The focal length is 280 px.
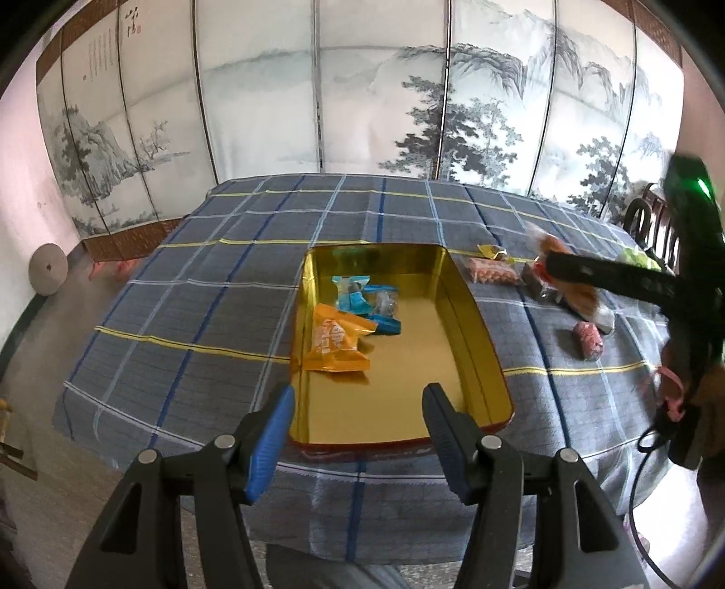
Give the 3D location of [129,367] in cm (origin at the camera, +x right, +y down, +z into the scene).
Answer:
(-28.8, 6.9, 26.0)

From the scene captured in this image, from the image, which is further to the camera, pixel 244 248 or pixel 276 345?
pixel 244 248

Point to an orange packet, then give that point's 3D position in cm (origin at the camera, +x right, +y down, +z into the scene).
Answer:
[338, 345], at (-1.8, 2.9, 25.5)

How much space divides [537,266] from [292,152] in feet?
3.506

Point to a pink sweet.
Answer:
[588, 339]

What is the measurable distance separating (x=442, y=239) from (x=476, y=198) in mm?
245

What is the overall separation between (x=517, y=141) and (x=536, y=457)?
4.252 ft

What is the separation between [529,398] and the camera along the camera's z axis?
23.8 centimetres

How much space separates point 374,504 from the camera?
0.182 meters

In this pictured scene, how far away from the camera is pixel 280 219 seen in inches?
19.20

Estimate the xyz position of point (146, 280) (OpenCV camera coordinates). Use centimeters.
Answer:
(-36.3, -5.6, 37.6)

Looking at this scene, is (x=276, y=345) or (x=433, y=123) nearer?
(x=276, y=345)

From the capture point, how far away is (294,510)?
0.178 m

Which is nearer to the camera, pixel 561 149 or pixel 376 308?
pixel 376 308

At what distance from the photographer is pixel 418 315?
1.058 ft

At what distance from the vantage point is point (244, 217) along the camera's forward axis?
0.499 metres

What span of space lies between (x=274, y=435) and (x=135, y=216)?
1819mm

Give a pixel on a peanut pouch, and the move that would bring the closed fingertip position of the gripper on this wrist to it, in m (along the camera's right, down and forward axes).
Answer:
[492, 274], offset (0.190, -0.089, 0.225)

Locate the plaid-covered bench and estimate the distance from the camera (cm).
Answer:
(204,317), 31.9 cm

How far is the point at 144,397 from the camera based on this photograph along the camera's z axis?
23.7 cm

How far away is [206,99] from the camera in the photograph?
78.4 centimetres

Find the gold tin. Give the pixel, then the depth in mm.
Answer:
(480, 335), 251 mm
